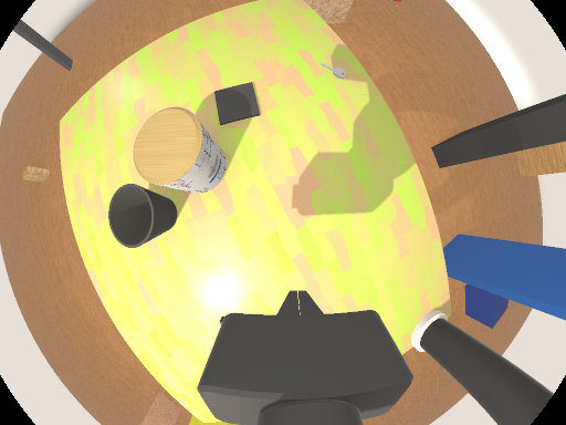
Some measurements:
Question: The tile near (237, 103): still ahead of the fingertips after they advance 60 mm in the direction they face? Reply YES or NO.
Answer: YES

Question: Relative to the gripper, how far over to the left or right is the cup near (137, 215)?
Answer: left: 208 mm

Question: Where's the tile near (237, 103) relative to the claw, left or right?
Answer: left

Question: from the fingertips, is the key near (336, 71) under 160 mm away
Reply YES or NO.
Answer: NO

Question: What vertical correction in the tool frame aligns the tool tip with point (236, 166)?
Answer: up: 102 mm

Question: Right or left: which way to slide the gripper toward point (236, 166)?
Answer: left

